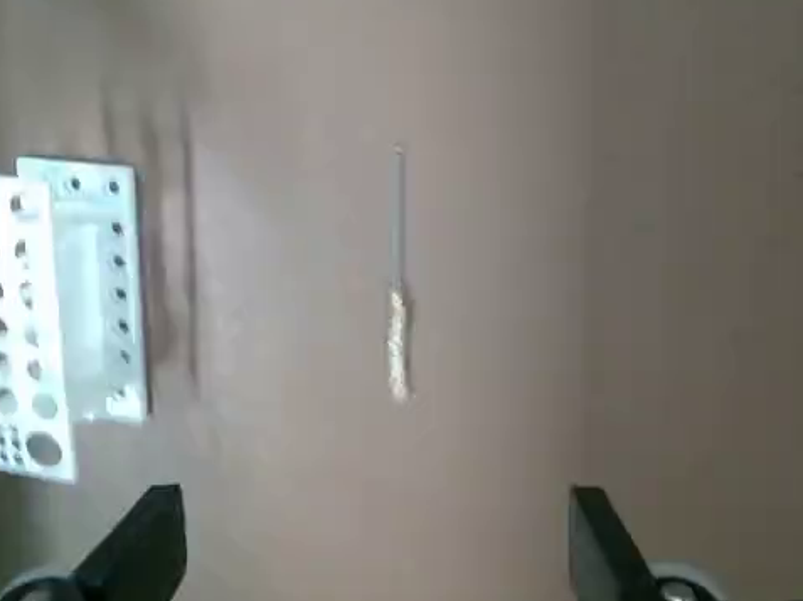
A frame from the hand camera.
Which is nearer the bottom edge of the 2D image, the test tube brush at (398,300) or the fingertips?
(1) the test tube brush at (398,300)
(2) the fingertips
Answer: (2)
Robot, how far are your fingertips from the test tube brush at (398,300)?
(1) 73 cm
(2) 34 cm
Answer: (2)
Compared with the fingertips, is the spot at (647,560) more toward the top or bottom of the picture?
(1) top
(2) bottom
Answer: (2)
